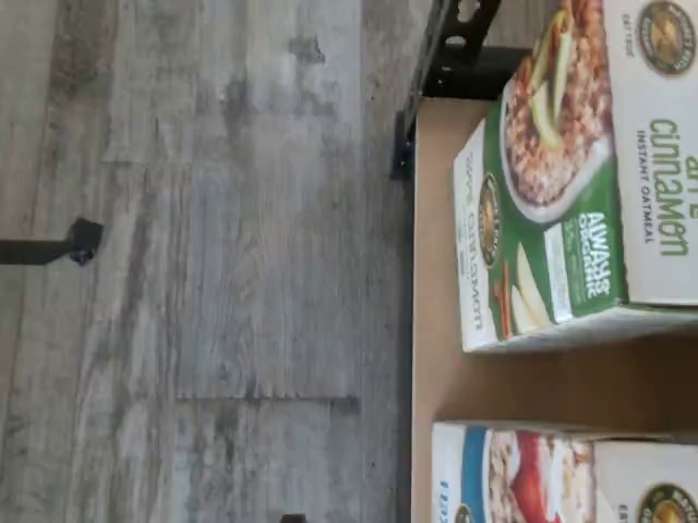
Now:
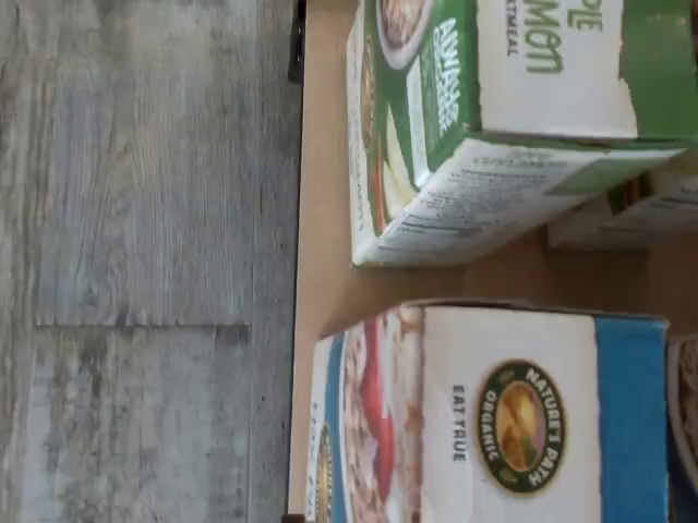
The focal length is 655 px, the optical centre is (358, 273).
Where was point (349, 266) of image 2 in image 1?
[459, 352]
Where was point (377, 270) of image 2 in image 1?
[485, 355]
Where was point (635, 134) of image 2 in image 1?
out of view
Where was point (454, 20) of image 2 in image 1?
[602, 214]
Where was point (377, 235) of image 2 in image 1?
[500, 340]
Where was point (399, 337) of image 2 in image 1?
[572, 463]
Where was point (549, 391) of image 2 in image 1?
[690, 508]
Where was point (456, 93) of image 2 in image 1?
[606, 271]
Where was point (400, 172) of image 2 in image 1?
[535, 303]
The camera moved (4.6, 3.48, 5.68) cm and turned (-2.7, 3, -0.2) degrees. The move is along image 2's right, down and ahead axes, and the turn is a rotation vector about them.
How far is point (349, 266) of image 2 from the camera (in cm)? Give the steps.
In image 1: (459, 352)
Lens distortion: small
Corrected for the turn = (459, 352) rotated by (2.7, -3, 0.2) degrees = (424, 321)
Disparity in x = 424 - 349 = 75 px
Pixels from centre = 424 - 358 = 66 px
Depth = (focal length · move right - pixels from centre · move ahead) / disparity = (655 · 4.6 - 66 · 5.68) / 75 = (3013 - 374.88) / 75 = 2638.12 / 75 = 35.2 cm
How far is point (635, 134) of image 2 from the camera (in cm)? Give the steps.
In image 1: out of view, so can't triangulate
Depth by eye ≈ 16.8 cm
